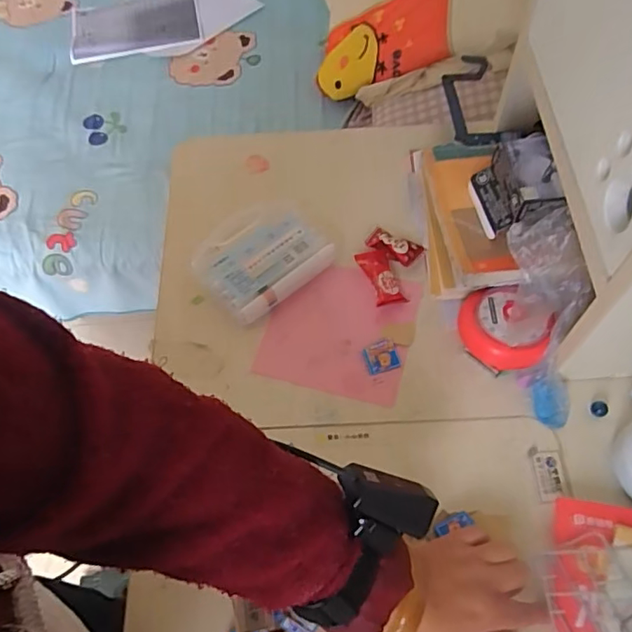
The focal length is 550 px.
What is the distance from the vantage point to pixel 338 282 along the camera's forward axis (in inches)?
23.58

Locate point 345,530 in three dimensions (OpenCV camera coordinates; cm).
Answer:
(1.9, 13.8, 34.5)

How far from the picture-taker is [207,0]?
1.349 meters

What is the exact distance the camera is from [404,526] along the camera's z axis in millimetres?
363

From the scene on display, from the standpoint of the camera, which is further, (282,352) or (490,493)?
(282,352)

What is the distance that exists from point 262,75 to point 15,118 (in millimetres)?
528

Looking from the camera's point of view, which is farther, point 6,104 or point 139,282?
point 6,104

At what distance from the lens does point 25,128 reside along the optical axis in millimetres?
1172

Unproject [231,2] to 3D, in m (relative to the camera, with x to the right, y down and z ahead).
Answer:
(-0.200, -0.741, 1.347)

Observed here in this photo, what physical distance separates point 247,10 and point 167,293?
38.53 inches

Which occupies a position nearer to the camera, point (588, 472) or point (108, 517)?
point (108, 517)

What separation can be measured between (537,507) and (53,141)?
113.5cm

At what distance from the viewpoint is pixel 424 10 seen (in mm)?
996

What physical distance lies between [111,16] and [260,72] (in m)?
0.416

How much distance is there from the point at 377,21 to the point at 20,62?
77.6 cm

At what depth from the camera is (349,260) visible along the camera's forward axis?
0.613 m

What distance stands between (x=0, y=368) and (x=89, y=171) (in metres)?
0.994

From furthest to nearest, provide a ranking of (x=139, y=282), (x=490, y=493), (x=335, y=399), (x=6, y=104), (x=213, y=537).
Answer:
1. (x=6, y=104)
2. (x=139, y=282)
3. (x=335, y=399)
4. (x=490, y=493)
5. (x=213, y=537)

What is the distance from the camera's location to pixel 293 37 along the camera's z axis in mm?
1270

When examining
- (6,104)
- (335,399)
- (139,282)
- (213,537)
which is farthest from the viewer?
(6,104)

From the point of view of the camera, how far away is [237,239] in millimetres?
613

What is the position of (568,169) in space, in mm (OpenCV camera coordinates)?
(241, -139, 528)

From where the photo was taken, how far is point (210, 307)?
58.1 cm
